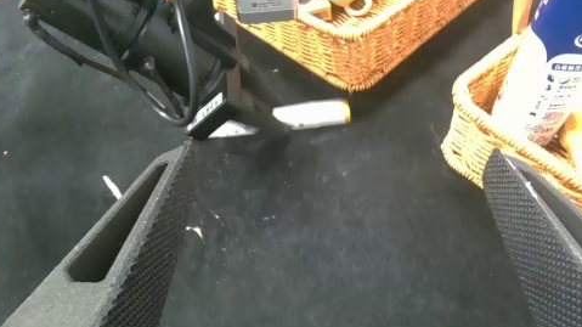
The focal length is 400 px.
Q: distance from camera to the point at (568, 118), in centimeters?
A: 28.3 centimeters
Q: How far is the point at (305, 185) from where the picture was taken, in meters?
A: 0.335 meters
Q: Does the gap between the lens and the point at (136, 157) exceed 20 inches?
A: no
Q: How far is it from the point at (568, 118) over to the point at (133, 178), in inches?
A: 14.5 inches
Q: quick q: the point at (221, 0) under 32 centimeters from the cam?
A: no
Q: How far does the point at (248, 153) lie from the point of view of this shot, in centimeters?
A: 36.7 centimeters
